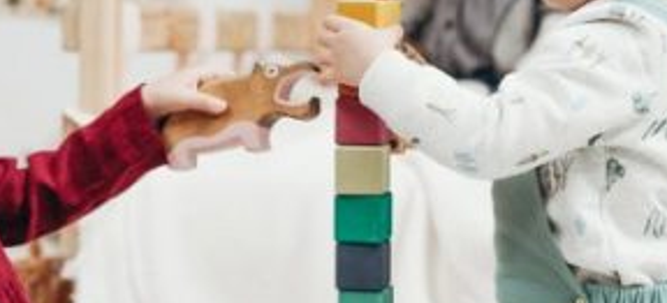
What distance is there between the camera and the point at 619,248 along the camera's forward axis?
1343mm

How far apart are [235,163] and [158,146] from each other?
50 centimetres

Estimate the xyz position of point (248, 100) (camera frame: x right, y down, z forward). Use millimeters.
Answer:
(-69, -42, 1420)

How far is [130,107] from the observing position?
1453 mm

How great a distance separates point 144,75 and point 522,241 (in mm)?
1416

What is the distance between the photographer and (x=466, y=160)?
1.30 meters

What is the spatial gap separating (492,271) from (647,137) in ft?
1.63

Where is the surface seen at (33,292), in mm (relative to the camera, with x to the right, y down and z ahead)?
(-393, 185, 2269)

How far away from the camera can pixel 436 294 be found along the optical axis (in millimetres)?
1850

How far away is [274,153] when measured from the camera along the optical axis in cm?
197

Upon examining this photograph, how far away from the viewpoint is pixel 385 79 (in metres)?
1.33

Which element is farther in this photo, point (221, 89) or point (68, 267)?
point (68, 267)

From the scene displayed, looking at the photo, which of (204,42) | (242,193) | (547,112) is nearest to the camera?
(547,112)

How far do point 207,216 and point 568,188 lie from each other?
644 millimetres

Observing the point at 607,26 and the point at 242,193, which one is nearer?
the point at 607,26

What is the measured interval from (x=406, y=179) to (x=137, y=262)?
0.32 m

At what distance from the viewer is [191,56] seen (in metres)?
2.41

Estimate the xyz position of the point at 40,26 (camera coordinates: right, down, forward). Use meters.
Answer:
(-0.47, -0.20, 2.81)

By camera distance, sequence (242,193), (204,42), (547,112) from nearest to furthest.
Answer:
(547,112), (242,193), (204,42)

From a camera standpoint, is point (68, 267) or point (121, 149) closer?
point (121, 149)

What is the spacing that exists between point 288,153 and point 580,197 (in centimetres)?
65

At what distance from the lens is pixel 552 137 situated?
130cm

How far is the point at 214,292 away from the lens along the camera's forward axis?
1.91 metres
